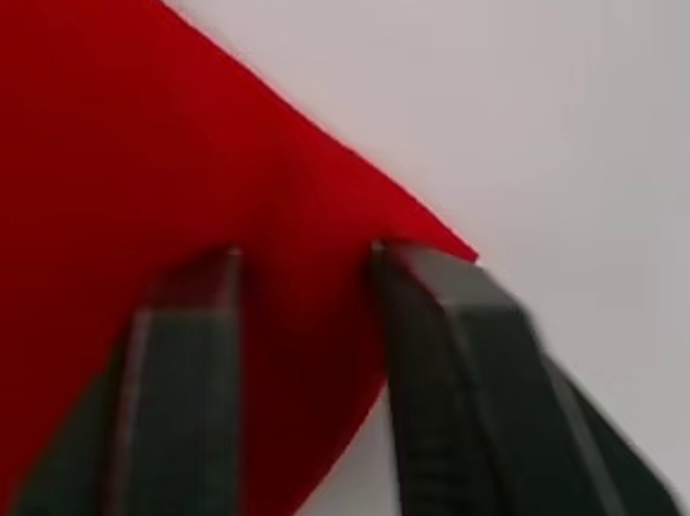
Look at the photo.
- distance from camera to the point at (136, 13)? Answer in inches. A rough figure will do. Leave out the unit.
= 4
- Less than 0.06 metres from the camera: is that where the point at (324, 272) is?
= No.
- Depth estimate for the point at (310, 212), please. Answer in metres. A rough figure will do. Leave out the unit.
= 0.10
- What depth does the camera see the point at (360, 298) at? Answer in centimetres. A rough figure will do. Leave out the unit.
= 10
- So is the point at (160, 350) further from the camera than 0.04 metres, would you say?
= Yes.
